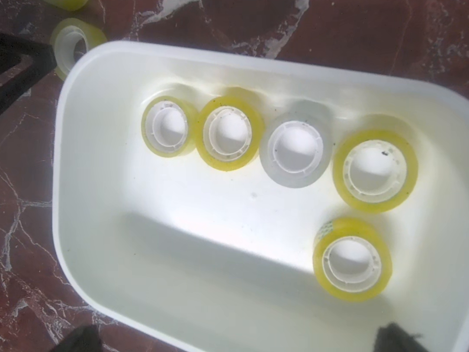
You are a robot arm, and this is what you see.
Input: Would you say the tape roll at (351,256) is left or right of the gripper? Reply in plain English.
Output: Right!
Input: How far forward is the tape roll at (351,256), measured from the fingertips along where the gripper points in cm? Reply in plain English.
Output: Around 9.8 centimetres forward.
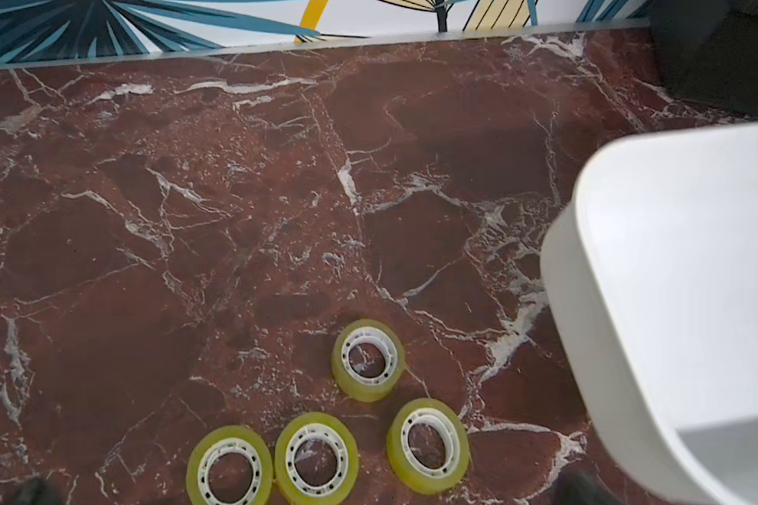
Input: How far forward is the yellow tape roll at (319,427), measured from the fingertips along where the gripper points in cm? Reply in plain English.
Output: Around 15.5 centimetres forward.
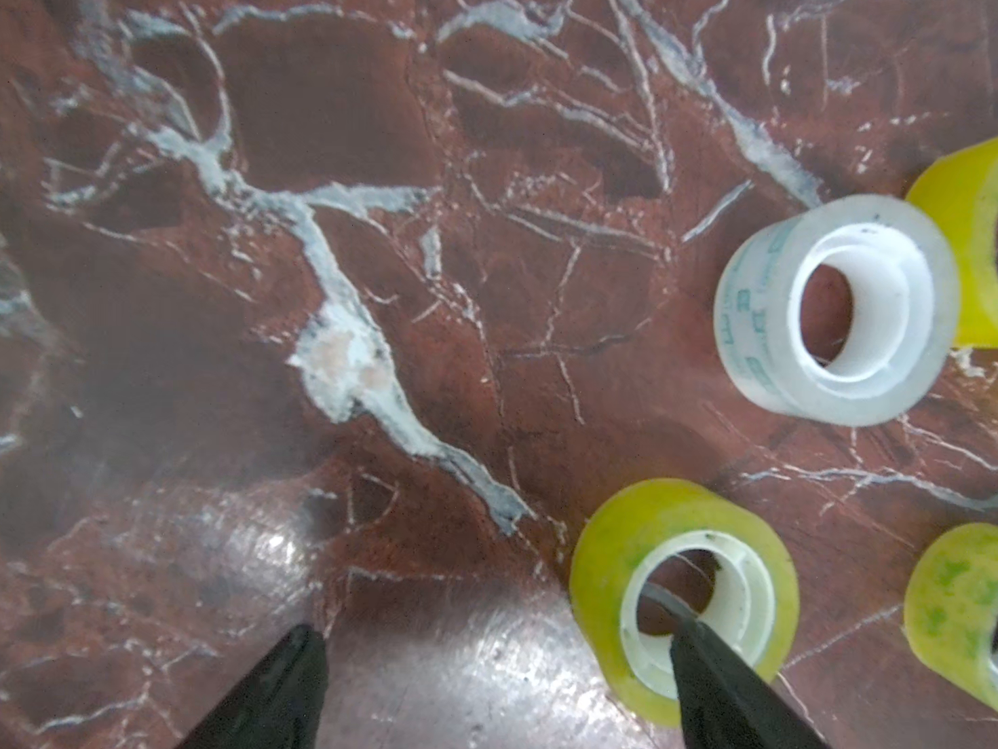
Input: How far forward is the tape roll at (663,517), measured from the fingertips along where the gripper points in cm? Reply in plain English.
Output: Around 1.4 centimetres forward.
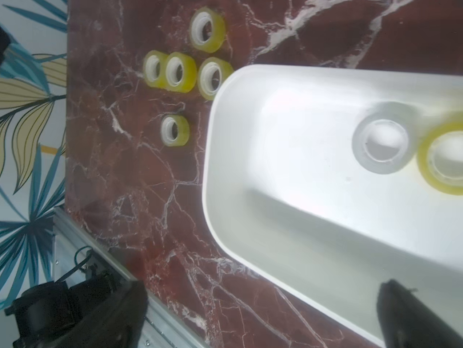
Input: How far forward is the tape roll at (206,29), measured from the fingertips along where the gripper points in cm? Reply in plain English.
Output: Around 28.6 centimetres forward.
